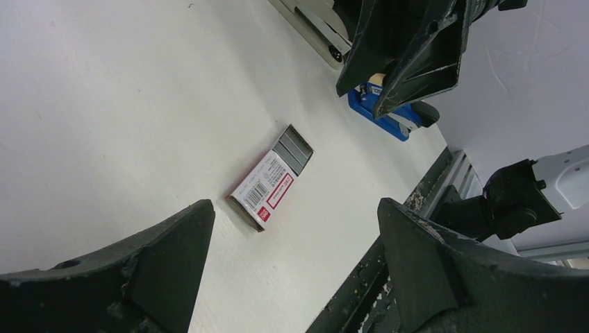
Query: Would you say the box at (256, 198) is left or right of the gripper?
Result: left
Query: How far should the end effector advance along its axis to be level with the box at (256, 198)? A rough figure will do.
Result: ~5 centimetres
